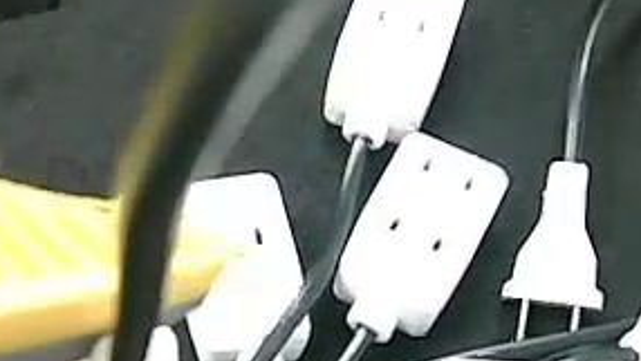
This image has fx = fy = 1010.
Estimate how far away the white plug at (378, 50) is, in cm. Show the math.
True span ≈ 3.1 cm
Edges: (339, 38), (443, 72)
Span in pixels = sqrt((443 - 339)^2 + (72 - 38)^2) = 109 px
Distance = focal length * true span / span in pixels = 1010 * 3.1 / 109 = 28.7 cm
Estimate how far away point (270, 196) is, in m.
0.265
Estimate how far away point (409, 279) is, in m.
0.251
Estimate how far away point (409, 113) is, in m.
0.276
